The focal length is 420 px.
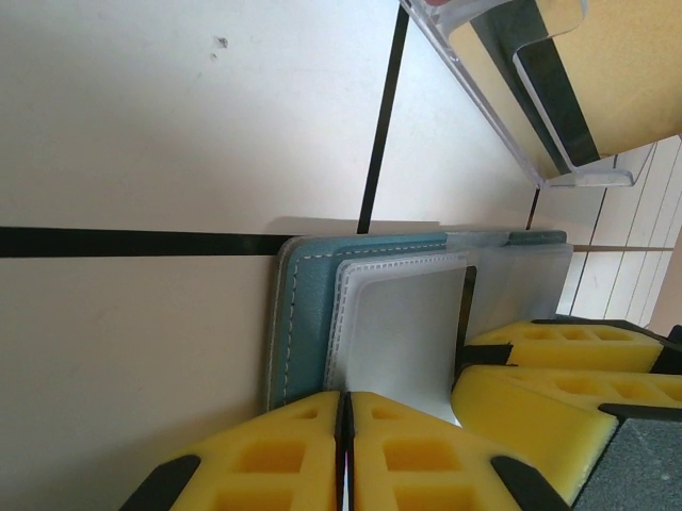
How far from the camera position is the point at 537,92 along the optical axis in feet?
0.371

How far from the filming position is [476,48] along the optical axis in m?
0.099

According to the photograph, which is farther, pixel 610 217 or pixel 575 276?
pixel 610 217

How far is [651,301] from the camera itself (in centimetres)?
49.8

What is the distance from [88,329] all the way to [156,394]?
1.7 centimetres

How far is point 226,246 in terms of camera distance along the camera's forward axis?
0.074 m

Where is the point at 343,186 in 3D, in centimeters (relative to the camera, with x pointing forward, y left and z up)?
(9.0, -0.1, 1.5)

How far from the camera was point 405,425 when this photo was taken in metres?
0.073

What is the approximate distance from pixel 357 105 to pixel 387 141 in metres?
0.013

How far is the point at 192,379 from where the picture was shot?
76mm

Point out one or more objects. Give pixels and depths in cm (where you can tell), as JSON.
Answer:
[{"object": "clear plastic tray", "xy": [481, 96]}, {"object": "teal card holder", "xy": [309, 319], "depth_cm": 8.6}]

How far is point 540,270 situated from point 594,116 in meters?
0.062

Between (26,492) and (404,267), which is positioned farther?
(404,267)

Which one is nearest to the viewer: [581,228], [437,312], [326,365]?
[326,365]

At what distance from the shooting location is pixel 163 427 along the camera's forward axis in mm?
74

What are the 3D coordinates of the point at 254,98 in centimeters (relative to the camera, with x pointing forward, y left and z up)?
(7.0, 1.4, 2.7)

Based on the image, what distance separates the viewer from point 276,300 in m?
0.083

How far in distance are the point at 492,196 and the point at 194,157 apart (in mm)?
104
